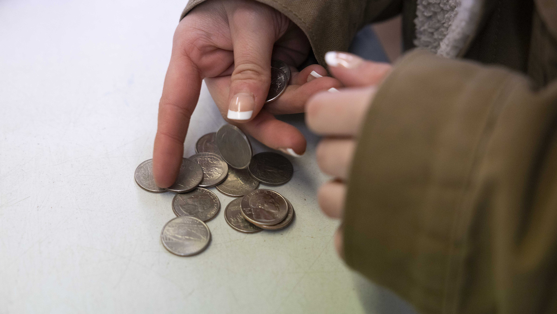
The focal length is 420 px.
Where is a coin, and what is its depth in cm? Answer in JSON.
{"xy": [185, 235], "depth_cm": 20.6}
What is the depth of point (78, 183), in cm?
22.9
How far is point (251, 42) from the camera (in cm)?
23.5
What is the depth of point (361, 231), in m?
0.143
